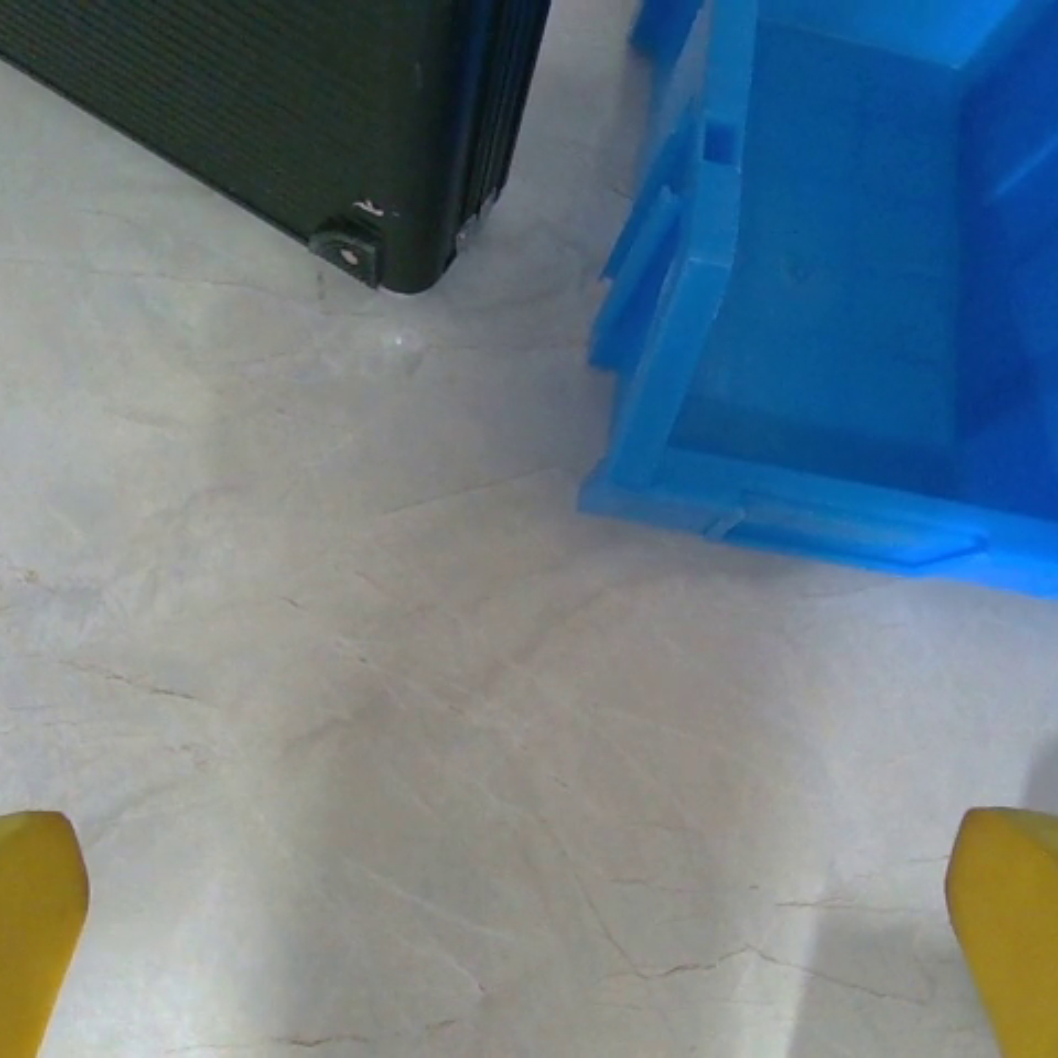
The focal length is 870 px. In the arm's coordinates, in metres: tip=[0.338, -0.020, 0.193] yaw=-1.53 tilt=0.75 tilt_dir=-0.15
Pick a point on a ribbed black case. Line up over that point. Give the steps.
Ribbed black case: at (355, 120)
Spot straight below the gripper: (413, 812)
Gap right in the picture: about -0.023 m
Gap up in the picture: about 0.159 m
Picture right, in the arm's axes = (cos(yaw), sin(yaw)) = (cos(-1.53), sin(-1.53)) = (0.041, -0.999)
Picture up, in the arm's axes = (-sin(yaw), cos(yaw)) = (0.999, 0.041)
Move = gap right * picture right + gap up * picture up = -0.023 * (0.041, -0.999) + 0.159 * (0.999, 0.041) = (0.158, 0.029) m
New position = tip + move = (0.338, -0.020) + (0.158, 0.029) = (0.496, 0.009) m
Length of the move = sqrt(0.158^2 + 0.029^2) = 0.161 m
Lined up before moving (within 0.02 m)? 0.161 >= 0.02, so no
